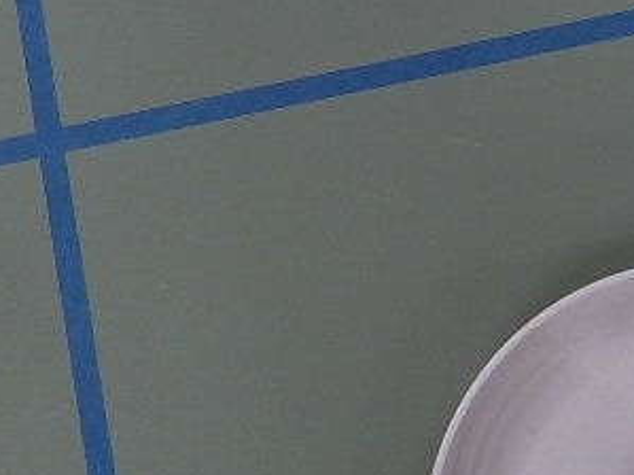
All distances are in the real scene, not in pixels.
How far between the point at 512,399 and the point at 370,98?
0.413 ft

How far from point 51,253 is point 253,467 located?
0.367 feet

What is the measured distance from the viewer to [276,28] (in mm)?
387

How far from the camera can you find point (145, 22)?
1.291 feet

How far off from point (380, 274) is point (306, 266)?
0.093 feet

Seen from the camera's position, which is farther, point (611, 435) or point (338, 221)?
point (338, 221)

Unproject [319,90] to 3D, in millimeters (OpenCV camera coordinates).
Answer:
(1, -57, 383)

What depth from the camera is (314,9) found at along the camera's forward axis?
386 mm

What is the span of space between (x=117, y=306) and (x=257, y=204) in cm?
6.5

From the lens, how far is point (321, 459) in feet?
1.219

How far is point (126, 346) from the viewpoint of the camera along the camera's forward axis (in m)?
0.384

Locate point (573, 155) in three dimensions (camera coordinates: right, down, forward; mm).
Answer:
(98, -31, 368)

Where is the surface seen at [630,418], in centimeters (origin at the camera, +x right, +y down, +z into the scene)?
(11.4, 6.6, 35.3)

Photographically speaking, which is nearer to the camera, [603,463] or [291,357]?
[603,463]

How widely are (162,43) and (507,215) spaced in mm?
151

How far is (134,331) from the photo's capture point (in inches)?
15.12

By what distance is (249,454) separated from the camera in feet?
1.230

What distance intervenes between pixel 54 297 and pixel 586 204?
0.206 meters

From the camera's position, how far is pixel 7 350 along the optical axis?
0.389 metres

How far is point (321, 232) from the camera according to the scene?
1.241 ft
